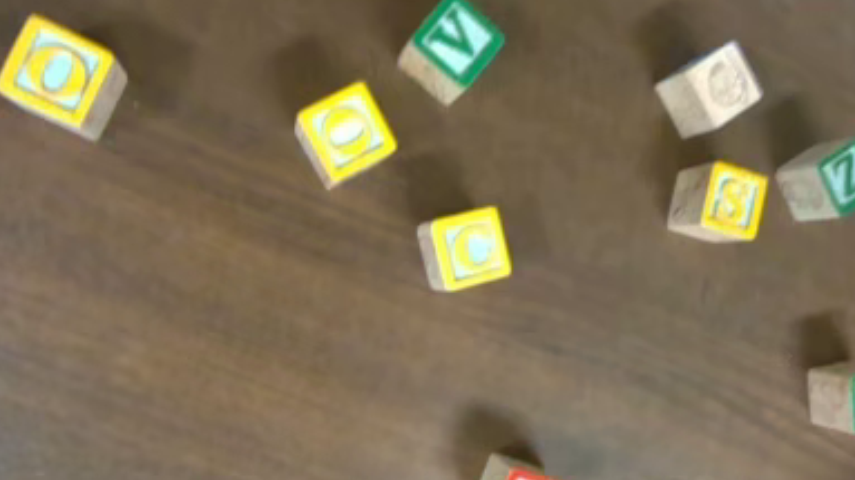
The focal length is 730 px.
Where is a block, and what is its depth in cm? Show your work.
Pixel: (63, 74)
Opposite edges: (44, 116), (83, 38)
Span in the image = √((83 − 44)² + (116 − 38)²) = 87 px
Real span ≈ 3.2 cm
Distance = focal length × real span / span in the image = 730 × 3.2 / 87 = 26.9 cm
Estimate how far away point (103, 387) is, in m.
0.297
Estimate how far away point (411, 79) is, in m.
0.326
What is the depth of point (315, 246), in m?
0.318
